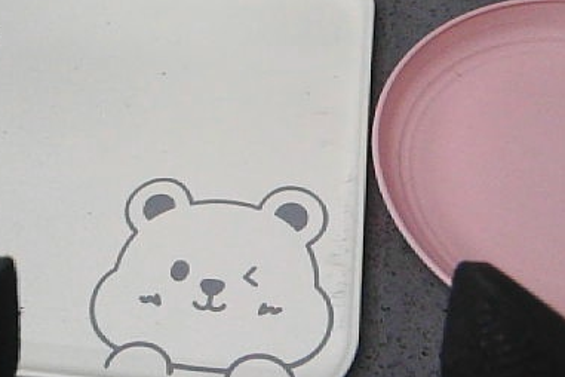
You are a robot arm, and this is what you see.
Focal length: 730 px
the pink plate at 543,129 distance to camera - 0.386m.
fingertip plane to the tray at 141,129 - 0.287m.
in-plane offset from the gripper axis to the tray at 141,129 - Left: 0.050m, then down: 0.077m.
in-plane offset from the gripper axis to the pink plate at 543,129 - Right: 0.163m, then down: 0.067m.
